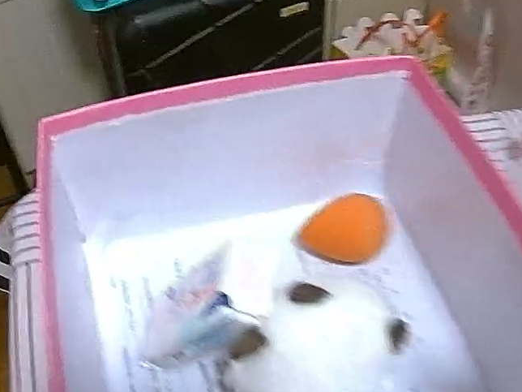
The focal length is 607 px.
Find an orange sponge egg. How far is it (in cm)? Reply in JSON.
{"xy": [344, 228], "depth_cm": 33.8}
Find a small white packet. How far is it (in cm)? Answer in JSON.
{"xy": [189, 314], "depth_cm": 27.8}
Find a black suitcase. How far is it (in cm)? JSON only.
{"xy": [215, 22], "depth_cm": 81.4}
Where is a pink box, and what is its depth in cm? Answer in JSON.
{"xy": [513, 224], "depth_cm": 26.2}
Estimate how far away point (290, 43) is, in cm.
91.7
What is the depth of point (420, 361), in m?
0.327
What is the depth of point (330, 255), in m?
0.344
